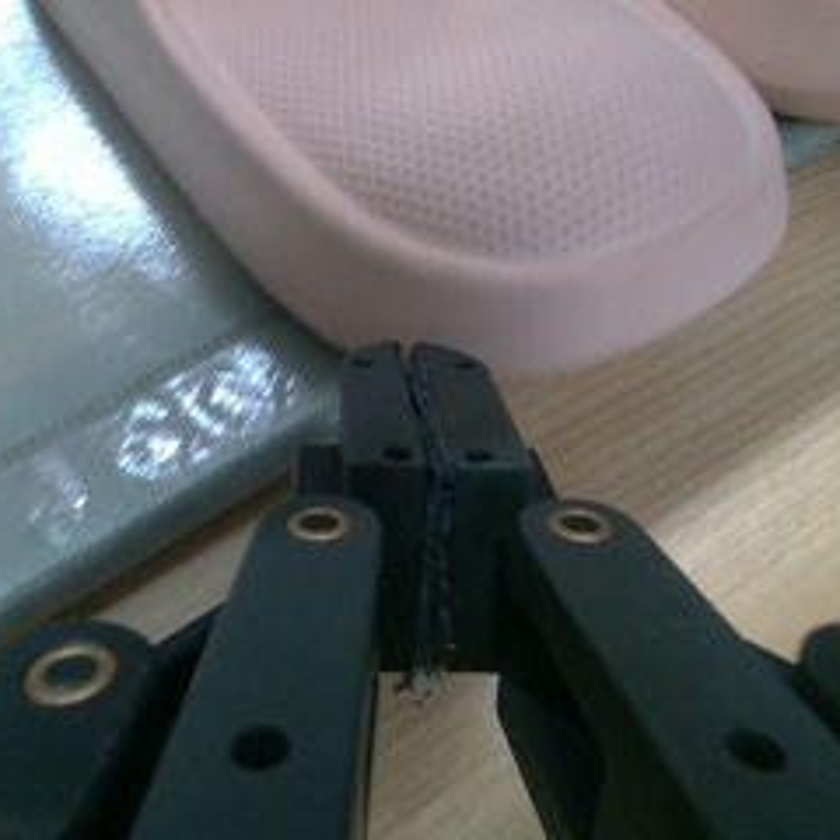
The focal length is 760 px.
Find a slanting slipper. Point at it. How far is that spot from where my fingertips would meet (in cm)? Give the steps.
Where the fingertips would meet: pixel (390, 387), depth ≈ 10.8 cm
Slanting slipper: pixel (484, 169), depth ≈ 11.3 cm
Forward = object depth − fingertip depth = 11.3 − 10.8 = 0.5 cm
Right of the fingertips ≈ 1.4 cm
Down from the fingertips ≈ -3.3 cm
Straight-line distance = √(forward² + right² + down²) = √(0.5² + 1.4² + (-3.3)²) = 3.6 cm
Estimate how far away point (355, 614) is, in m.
0.061
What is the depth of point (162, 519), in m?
0.120
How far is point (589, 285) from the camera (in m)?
0.108
